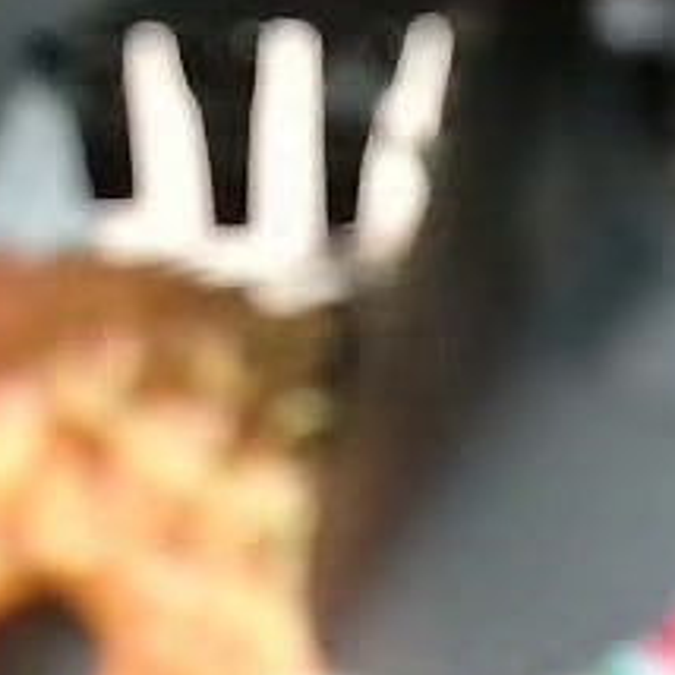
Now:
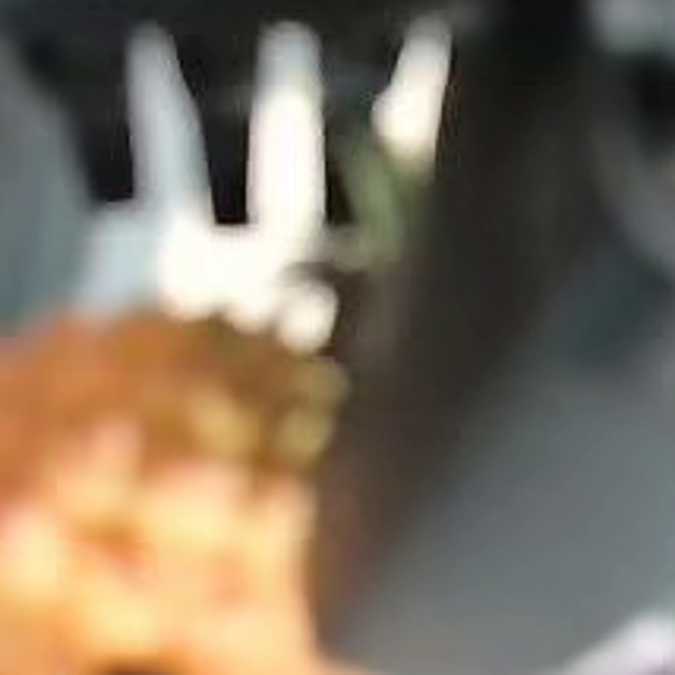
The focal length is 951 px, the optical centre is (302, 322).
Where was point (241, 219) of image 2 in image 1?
on the gripper
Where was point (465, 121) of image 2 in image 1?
on the gripper
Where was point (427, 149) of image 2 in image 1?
on the gripper
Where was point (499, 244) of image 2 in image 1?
on the gripper
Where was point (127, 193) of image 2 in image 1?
on the gripper
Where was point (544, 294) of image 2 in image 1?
on the gripper
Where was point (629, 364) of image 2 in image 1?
on the gripper
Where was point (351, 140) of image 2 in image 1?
on the gripper
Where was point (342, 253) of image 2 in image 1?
on the gripper
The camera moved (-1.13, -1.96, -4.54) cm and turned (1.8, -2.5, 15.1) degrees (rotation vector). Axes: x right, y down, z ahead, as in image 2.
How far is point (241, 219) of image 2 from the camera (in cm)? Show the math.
In image 1: it moves with the camera, so can't triangulate
Estimated depth: about 14.8 cm
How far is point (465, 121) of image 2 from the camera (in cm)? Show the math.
In image 1: it moves with the camera, so can't triangulate
Estimated depth: about 6.9 cm
